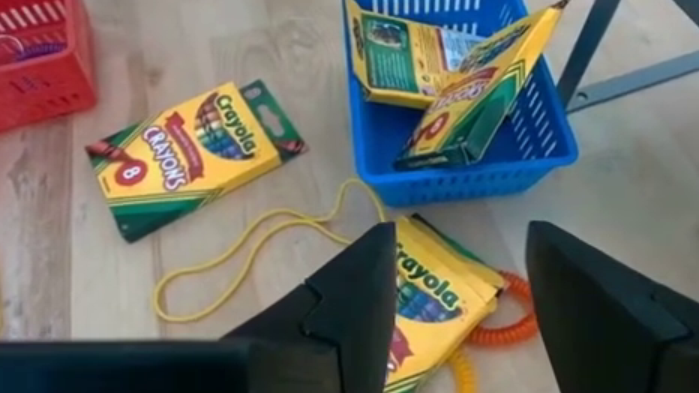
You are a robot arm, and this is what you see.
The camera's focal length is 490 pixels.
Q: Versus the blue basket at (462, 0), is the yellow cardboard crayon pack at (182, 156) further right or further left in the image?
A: left
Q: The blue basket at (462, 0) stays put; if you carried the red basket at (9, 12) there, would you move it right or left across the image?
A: right
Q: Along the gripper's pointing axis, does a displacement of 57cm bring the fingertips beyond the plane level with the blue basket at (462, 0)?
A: yes
